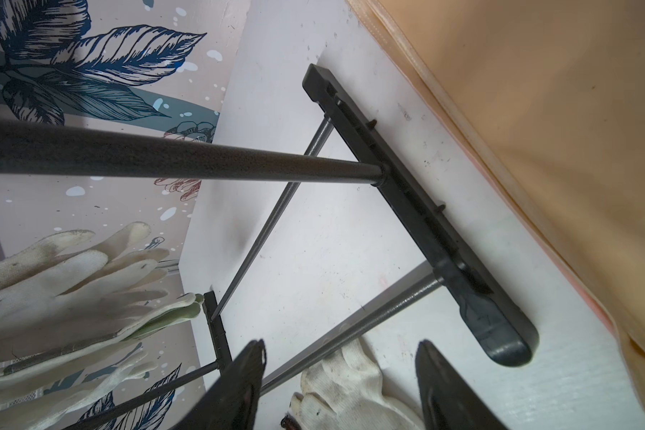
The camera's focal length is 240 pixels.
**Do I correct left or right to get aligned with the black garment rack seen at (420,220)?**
right

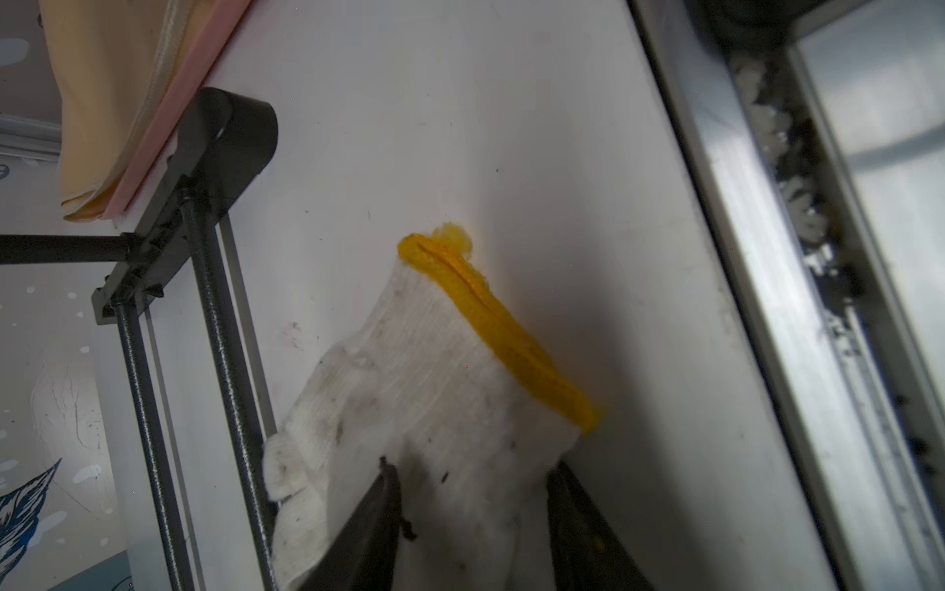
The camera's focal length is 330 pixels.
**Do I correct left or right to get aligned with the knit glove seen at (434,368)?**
left

